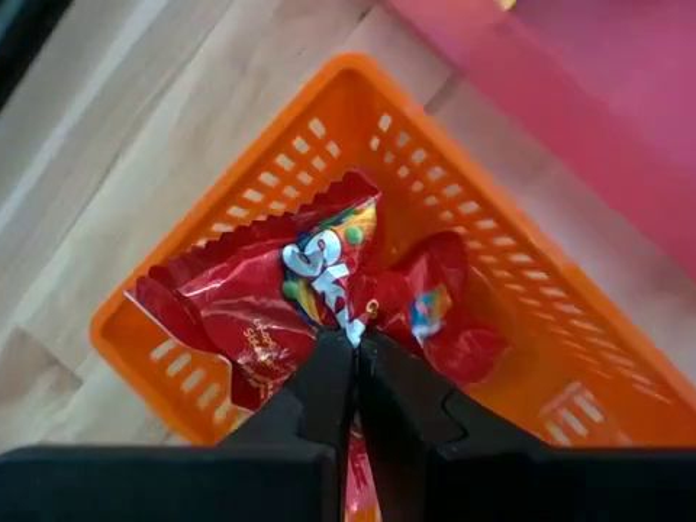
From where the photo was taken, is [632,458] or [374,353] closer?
[632,458]

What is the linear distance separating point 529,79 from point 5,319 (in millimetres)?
236

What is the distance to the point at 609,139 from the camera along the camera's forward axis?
0.583 feet

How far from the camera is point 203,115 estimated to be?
181mm

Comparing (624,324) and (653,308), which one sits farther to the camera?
(653,308)

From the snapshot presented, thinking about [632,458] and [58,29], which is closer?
[632,458]

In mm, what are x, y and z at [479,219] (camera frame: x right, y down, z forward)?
(38, -12, 140)

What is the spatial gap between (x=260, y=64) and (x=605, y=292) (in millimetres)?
157

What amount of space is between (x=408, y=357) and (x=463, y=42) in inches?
5.30

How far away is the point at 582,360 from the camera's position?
17.1cm

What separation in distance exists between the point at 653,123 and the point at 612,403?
0.100 metres

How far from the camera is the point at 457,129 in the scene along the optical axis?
0.589 ft

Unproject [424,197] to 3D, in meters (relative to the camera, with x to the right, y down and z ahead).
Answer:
(0.025, -0.021, 0.161)

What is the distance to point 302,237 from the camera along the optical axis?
0.107 m

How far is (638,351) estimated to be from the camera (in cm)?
13.1

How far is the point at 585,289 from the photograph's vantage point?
0.421 ft

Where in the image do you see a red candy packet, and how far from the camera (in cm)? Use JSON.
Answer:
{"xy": [329, 261], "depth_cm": 10.4}

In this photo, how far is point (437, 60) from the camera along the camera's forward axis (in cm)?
17.7
